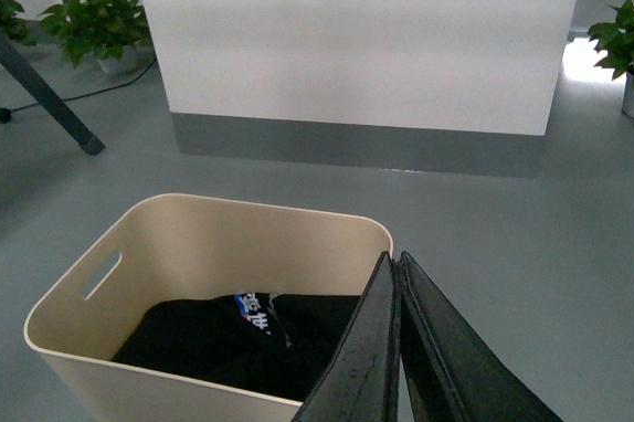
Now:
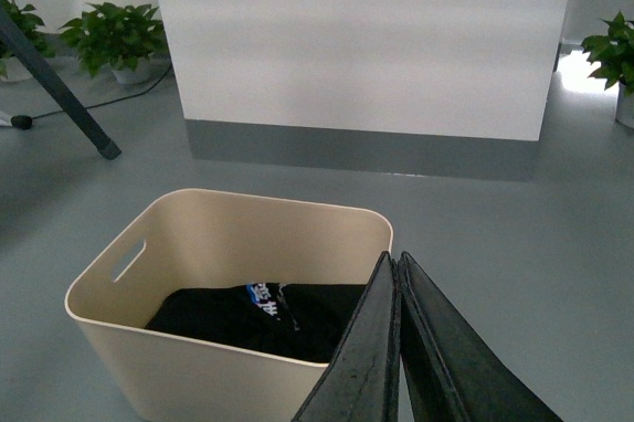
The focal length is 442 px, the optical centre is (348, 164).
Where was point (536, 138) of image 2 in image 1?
[542, 133]
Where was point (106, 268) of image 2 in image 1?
[75, 286]
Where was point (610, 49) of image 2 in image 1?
[618, 37]
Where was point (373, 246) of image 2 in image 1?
[370, 256]
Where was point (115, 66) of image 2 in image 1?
[99, 55]
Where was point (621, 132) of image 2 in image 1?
[628, 124]
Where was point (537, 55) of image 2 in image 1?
[545, 46]
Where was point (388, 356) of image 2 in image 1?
on the gripper
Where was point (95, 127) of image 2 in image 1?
[75, 121]
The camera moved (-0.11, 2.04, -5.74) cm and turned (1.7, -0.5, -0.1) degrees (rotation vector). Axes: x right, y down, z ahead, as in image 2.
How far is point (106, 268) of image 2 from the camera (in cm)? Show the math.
Match in image 1: (75, 286)
Lens distortion: small
Corrected for the turn = (75, 286) rotated by (-1.7, 0.5, 0.1) degrees = (78, 299)
Disparity in y = 299 - 268 = 31 px
Pixels from centre = 299 - 164 = 135 px
Depth = (focal length × move down - pixels from centre × move ahead) / disparity = (442 × 2.04 - 135 × (-5.74)) / 31 = (901.68 - (-774.9)) / 31 = 1676.58 / 31 = 54.1 cm
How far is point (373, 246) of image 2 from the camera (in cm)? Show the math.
Match in image 1: (370, 256)
Lens distortion: small
Corrected for the turn = (370, 256) rotated by (-1.7, 0.5, 0.1) degrees = (374, 270)
Disparity in y = 270 - 246 = 24 px
Pixels from centre = 270 - 164 = 106 px
Depth = (focal length × move down - pixels from centre × move ahead) / disparity = (442 × 2.04 - 106 × (-5.74)) / 24 = (901.68 - (-608.44)) / 24 = 1510.12 / 24 = 62.9 cm
